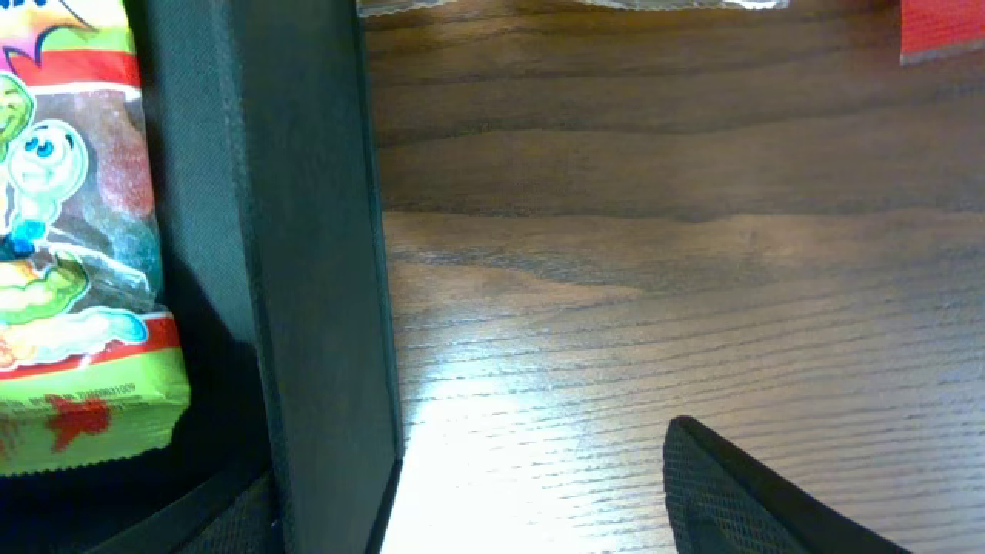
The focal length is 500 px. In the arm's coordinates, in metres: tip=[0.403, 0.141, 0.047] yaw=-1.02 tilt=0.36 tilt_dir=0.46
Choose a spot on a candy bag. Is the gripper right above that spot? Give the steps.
Candy bag: at (70, 231)
Spot straight below the gripper: (481, 376)
Error right in the image ≈ -0.102 m
Error up in the image ≈ 0.043 m
Image right, in the arm's axes = (cos(yaw), sin(yaw)) = (cos(-1.02), sin(-1.02)) = (0.523, -0.852)
Image up, in the arm's axes = (-sin(yaw), cos(yaw)) = (0.852, 0.523)
Move = error right × image right + error up × image up = -0.102 × (0.523, -0.852) + 0.043 × (0.852, 0.523) = (-0.017, 0.109) m
Goal = tip + move = (0.403, 0.141) + (-0.017, 0.109) = (0.386, 0.250) m
Length of the move = √((-0.017)² + 0.109²) = 0.110 m
Lined up (within 0.02 m)? 0.110 ≥ 0.02, so no
